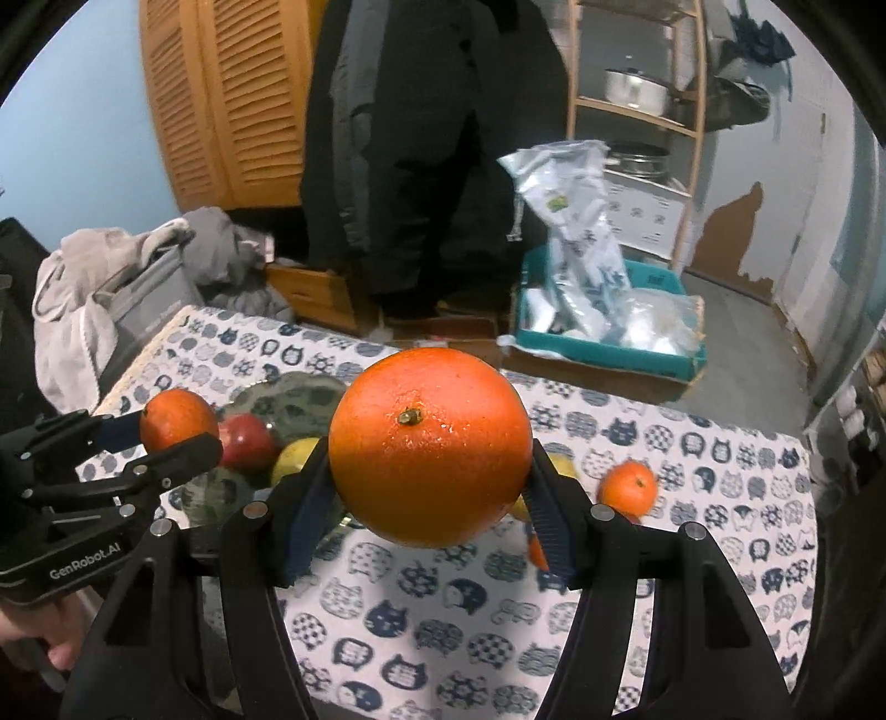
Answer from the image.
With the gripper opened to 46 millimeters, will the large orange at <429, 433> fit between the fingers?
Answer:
no
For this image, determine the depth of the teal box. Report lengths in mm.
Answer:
619
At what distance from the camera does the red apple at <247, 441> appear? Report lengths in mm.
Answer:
330
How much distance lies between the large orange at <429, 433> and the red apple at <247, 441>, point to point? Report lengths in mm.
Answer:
324
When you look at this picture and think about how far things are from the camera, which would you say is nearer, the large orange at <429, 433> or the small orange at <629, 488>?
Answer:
large orange
